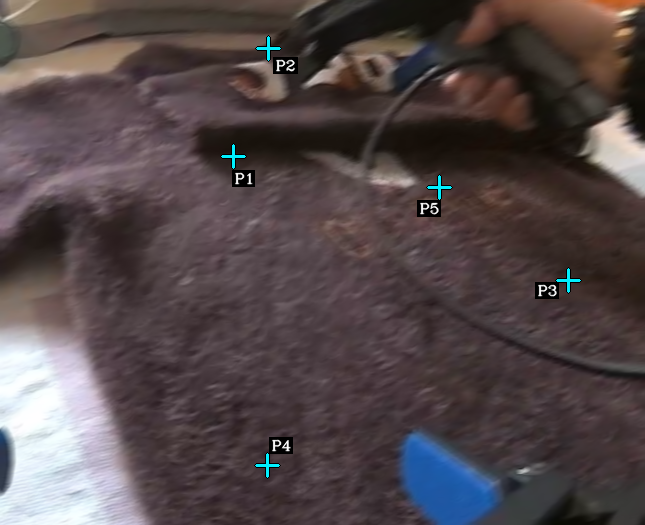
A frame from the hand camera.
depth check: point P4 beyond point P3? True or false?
false
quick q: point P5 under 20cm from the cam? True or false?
false
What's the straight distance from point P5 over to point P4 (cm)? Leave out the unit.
24.1
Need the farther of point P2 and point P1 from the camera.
point P2
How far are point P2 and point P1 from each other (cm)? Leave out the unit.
19.1
